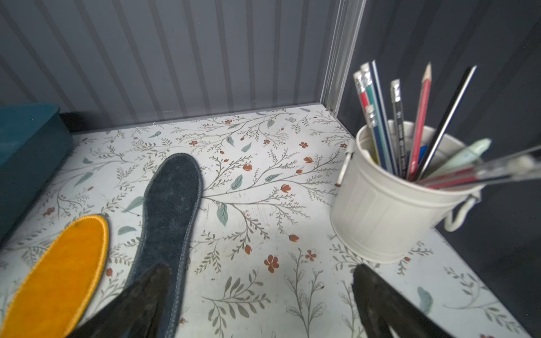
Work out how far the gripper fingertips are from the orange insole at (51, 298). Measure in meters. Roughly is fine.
0.24 meters

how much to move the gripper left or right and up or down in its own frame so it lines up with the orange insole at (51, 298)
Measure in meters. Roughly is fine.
left: 0.21 meters / down: 0.11 meters

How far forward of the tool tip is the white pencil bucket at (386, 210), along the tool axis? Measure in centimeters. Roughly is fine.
7 centimeters

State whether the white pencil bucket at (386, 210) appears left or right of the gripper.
right

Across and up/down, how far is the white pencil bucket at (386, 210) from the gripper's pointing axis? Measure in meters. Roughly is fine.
right: 0.11 meters / down: 0.02 meters

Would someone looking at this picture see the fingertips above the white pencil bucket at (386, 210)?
no

